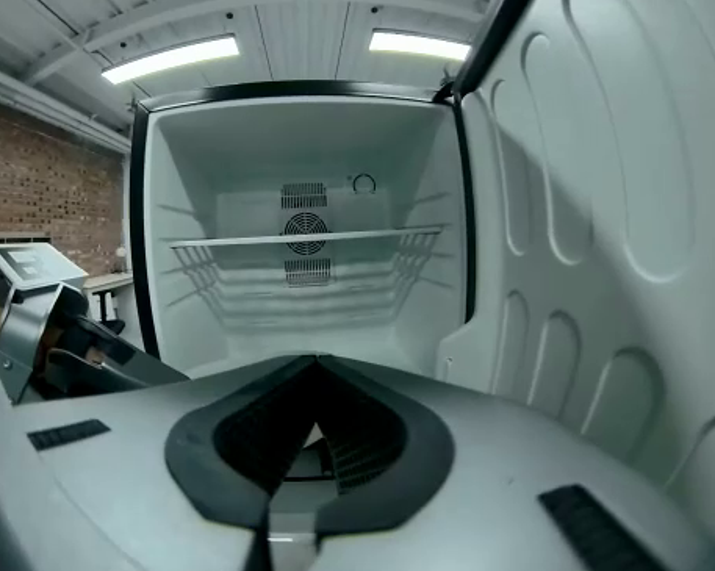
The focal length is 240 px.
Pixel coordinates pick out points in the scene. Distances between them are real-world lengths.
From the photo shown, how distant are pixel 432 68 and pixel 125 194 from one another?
4.657m

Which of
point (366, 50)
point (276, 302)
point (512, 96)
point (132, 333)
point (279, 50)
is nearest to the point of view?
point (512, 96)

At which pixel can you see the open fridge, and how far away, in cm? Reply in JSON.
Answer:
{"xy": [288, 299], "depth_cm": 45.3}

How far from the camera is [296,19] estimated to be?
117.1cm

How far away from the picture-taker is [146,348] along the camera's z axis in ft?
0.715

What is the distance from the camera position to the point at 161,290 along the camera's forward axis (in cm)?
22.0

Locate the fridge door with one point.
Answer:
[648, 204]

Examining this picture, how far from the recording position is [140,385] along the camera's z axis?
116mm

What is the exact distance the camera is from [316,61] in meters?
1.811

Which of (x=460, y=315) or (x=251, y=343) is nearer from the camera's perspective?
(x=460, y=315)

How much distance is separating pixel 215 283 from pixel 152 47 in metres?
2.639

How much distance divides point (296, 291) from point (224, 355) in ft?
0.625

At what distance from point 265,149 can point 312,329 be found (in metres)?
0.347

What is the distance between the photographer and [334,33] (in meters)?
1.414

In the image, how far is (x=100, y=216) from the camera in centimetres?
197.0

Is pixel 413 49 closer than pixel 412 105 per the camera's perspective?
No

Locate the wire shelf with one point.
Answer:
(307, 238)

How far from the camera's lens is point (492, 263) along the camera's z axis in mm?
216

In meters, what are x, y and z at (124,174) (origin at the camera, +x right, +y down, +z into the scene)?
(-3.538, -1.561, 2.270)

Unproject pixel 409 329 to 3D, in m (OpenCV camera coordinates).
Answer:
(0.095, 0.081, 0.442)
